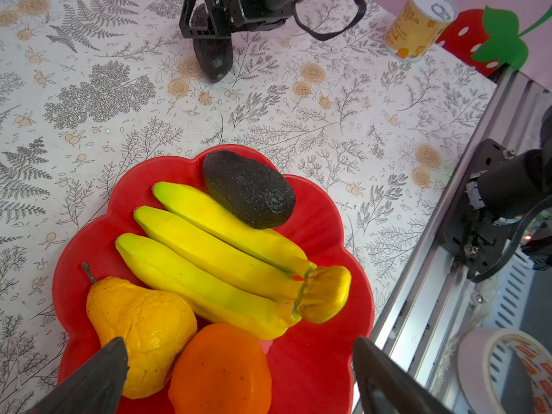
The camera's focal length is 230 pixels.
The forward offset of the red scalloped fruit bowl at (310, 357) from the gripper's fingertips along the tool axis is 0.061m.
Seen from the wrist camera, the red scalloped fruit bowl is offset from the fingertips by 0.055m right.
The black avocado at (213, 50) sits 0.278m from the camera.
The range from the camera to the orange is 0.147m.
